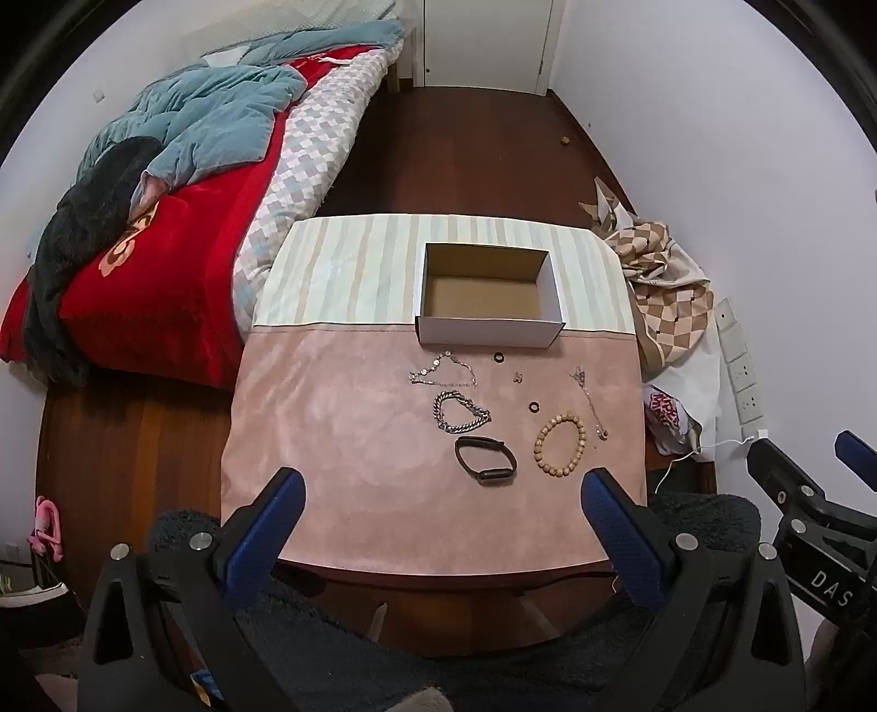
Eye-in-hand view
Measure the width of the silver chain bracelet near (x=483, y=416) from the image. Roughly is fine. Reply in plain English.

The true width of the silver chain bracelet near (x=483, y=416) is 61 millimeters.

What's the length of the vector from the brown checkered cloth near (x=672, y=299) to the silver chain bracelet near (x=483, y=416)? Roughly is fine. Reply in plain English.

The distance separating the brown checkered cloth near (x=672, y=299) and the silver chain bracelet near (x=483, y=416) is roughly 715 millimeters.

